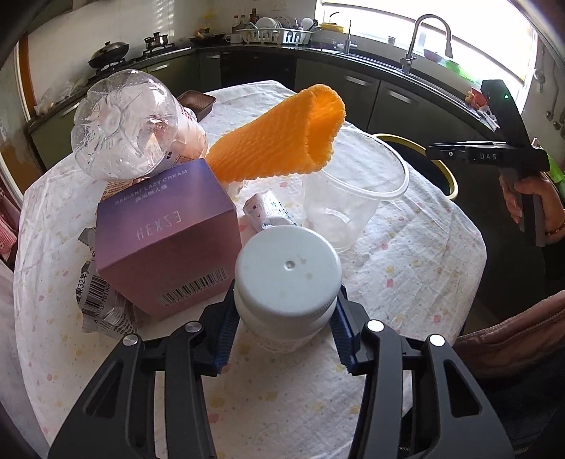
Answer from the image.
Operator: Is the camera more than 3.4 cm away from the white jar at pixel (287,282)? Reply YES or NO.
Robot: YES
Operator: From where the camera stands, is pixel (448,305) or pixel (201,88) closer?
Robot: Pixel (448,305) is closer to the camera.
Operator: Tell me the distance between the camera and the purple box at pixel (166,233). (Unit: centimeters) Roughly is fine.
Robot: Its depth is about 9 cm.
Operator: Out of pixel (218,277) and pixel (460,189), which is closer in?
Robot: That would be pixel (218,277).
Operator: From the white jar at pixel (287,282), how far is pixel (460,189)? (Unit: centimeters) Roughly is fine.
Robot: Somewhere around 90 cm.
